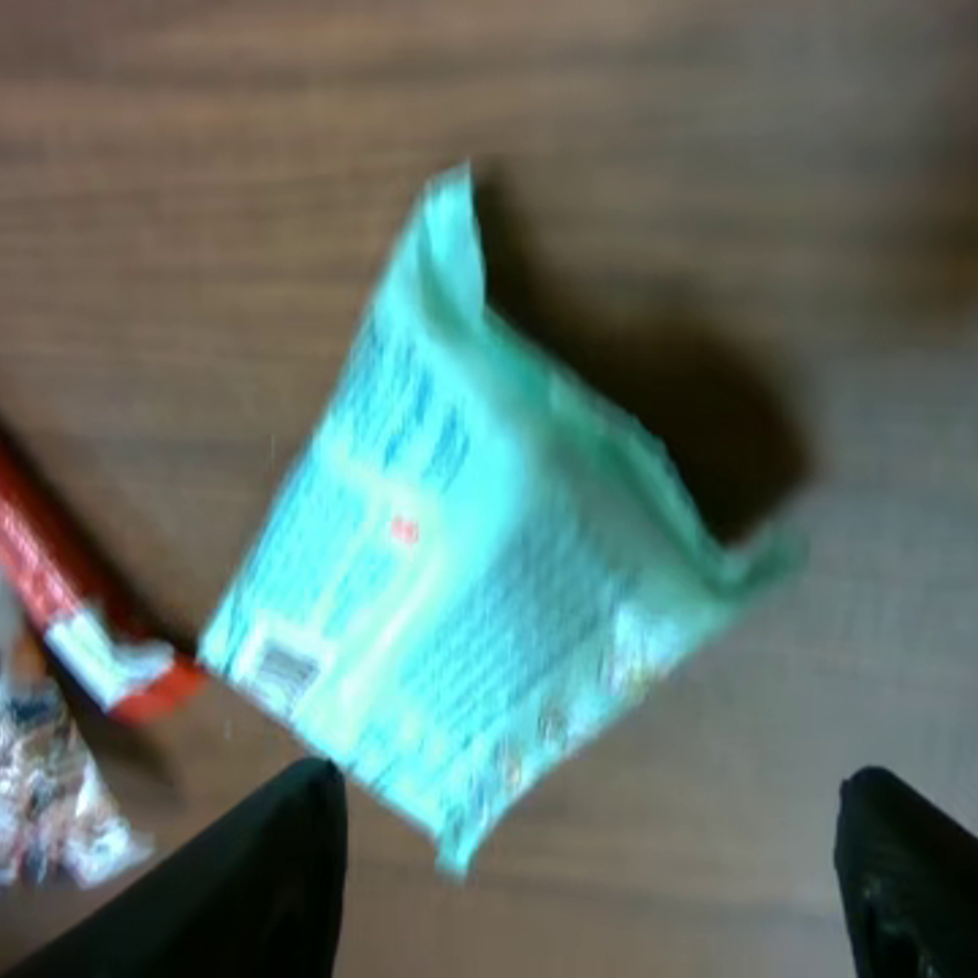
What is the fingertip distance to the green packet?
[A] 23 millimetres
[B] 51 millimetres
[B] 51 millimetres
